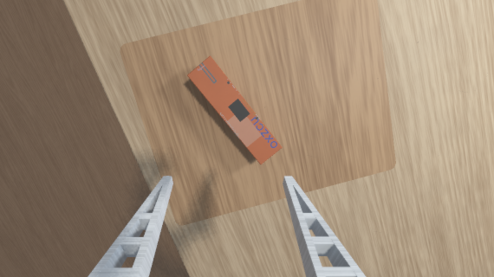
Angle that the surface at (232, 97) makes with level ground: 0 degrees
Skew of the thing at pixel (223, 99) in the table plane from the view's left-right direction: 51 degrees
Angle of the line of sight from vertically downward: 11 degrees
